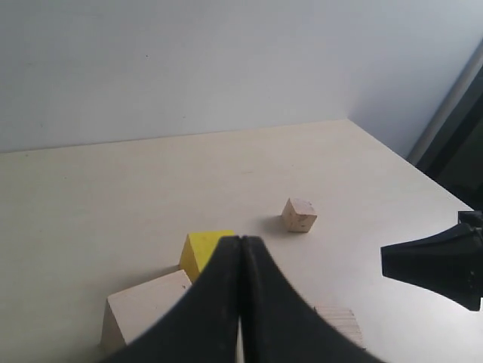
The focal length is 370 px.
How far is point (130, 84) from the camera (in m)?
0.632
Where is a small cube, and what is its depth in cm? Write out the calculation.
Position in the image: (299, 215)
Edge pixels: (281, 215), (316, 215)
Size in pixels = 316 − 281 = 35 px
Real size ≈ 5.9 cm
Depth = focal length × real size ÷ size in pixels = 370 × 5.9 ÷ 35 = 62.4 cm
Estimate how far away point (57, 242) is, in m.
0.477
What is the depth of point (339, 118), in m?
1.052
